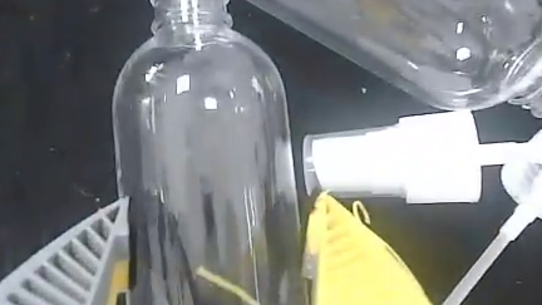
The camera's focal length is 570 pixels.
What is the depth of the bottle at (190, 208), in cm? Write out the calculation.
Physical size ≈ 3.7 cm
Edge pixels: (131, 213), (296, 201)
Apparent size = √((296 - 131)² + (213 - 201)²) = 165 px
Distance from the camera = focal length × physical size / apparent size = 570 × 3.7 / 165 = 12.8 cm
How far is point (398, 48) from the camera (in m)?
0.15
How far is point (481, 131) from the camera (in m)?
0.17
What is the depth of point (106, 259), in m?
0.11
